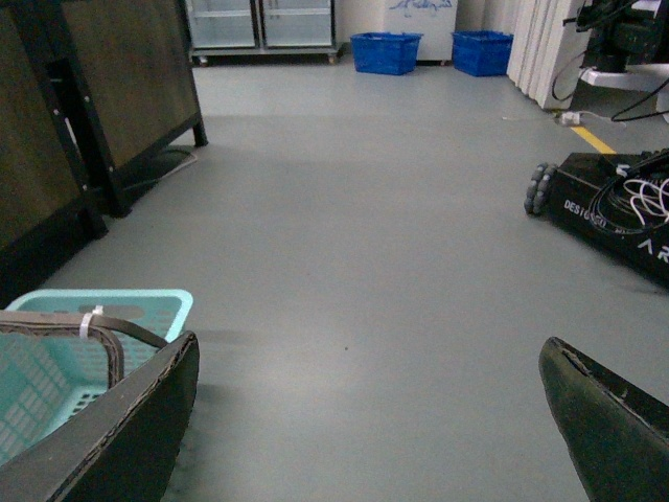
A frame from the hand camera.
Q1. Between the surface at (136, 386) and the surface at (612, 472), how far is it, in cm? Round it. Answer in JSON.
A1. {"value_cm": 9}

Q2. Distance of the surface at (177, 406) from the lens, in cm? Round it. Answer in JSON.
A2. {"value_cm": 9}

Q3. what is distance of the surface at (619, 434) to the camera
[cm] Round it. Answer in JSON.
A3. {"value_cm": 8}

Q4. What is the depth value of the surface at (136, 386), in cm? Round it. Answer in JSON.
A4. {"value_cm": 8}

